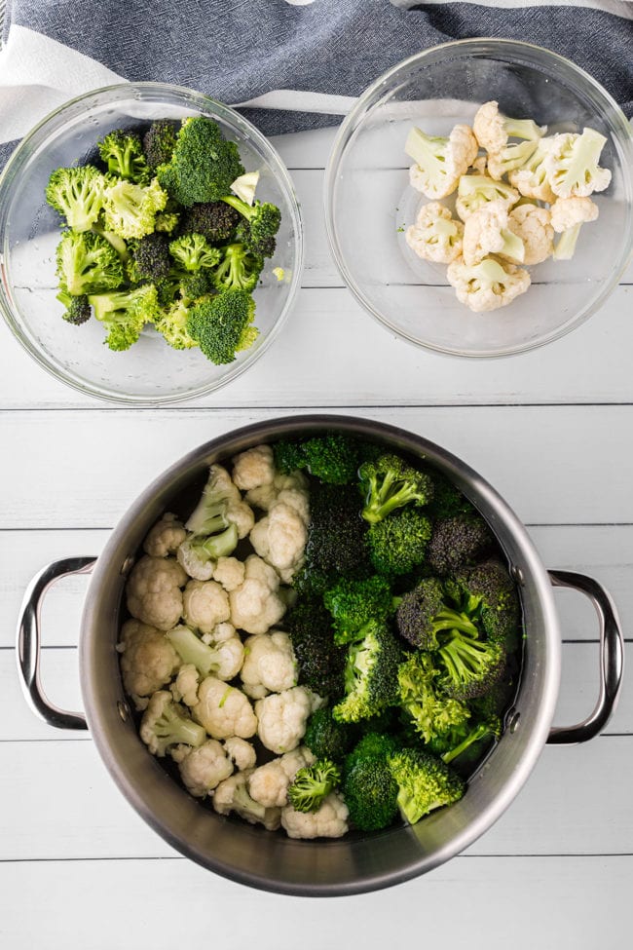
please estimate depth for the surface at (413, 186)
(A) 545.0 cm
(B) 139.9 cm
(C) 70.9 cm
(D) 276.2 cm
C
Check whether the distance from the camera to the pot rim at (480, 492) exceeds 100 cm.
(A) No
(B) Yes
A
Estimate the distance between the camera and the stainless steel pot.
(A) 30.0 cm
(B) 19.6 cm
(C) 45.9 cm
(D) 70.3 cm
D
